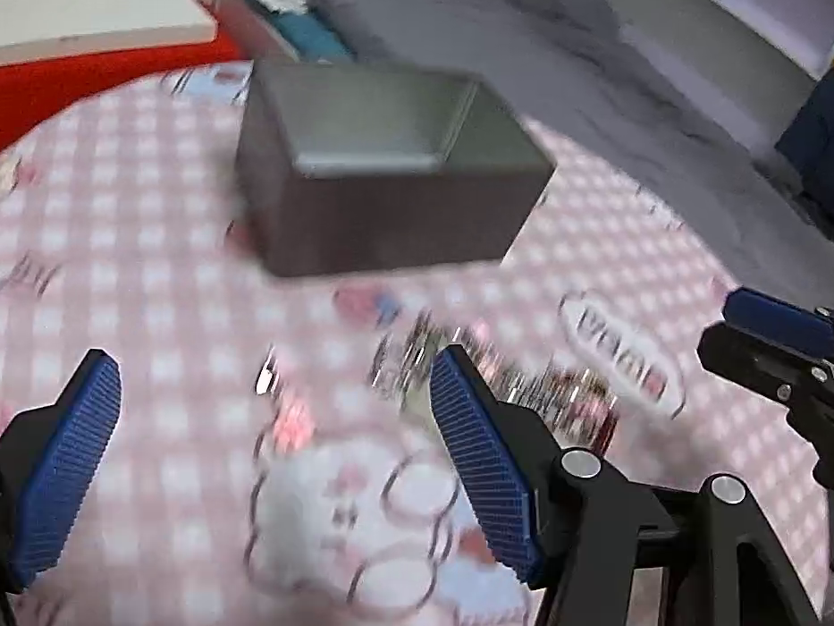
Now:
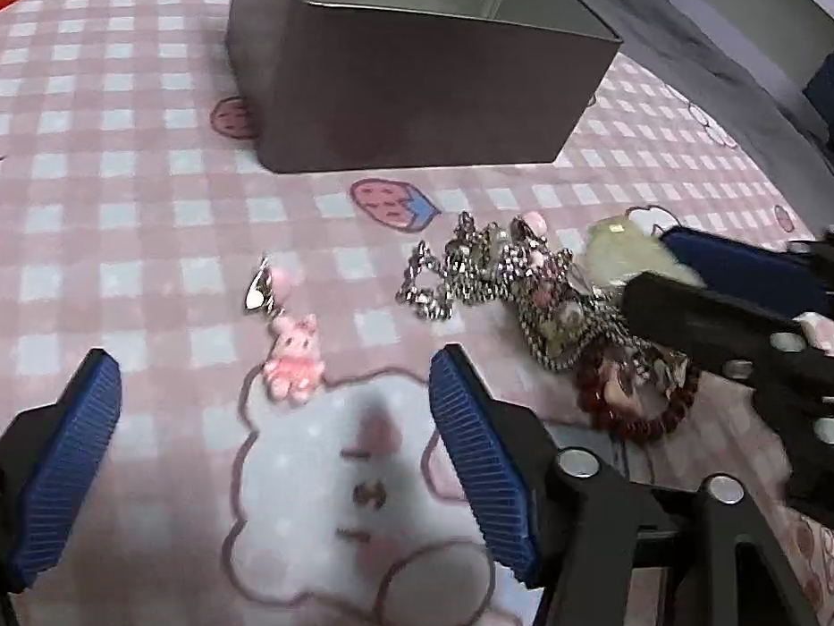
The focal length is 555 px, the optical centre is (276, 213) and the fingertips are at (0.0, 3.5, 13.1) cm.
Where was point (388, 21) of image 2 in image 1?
[362, 180]
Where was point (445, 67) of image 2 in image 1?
[405, 208]
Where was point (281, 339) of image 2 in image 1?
[283, 410]
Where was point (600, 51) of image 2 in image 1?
[536, 175]
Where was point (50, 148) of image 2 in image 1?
[102, 259]
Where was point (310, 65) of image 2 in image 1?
[305, 207]
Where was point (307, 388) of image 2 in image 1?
[301, 443]
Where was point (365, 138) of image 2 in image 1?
[347, 253]
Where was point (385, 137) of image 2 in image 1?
[363, 252]
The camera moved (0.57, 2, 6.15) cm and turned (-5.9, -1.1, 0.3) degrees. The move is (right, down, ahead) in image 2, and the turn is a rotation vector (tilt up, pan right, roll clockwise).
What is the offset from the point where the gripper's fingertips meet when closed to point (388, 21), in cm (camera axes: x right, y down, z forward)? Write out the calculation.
Same point in image 1: (362, 180)
Lens distortion: too large to triangulate
Estimated depth ~ 15.5 cm
Right of the camera ~ 3.3 cm
Down from the camera ~ -5.7 cm
Offset = (right, down, depth) - fingertips = (3.3, -5.7, 15.5) - (0.0, 3.5, 13.1) = (3.3, -9.2, 2.4) cm
Would closing now pinch that exact spot? no
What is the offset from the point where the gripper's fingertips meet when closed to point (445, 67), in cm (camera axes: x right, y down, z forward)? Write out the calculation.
Same point in image 1: (405, 208)
Lens distortion: too large to triangulate
Estimated depth ~ 17.3 cm
Right of the camera ~ 5.6 cm
Down from the camera ~ -4.8 cm
Offset = (right, down, depth) - fingertips = (5.6, -4.8, 17.3) - (0.0, 3.5, 13.1) = (5.6, -8.3, 4.2) cm
Would closing now pinch that exact spot? no
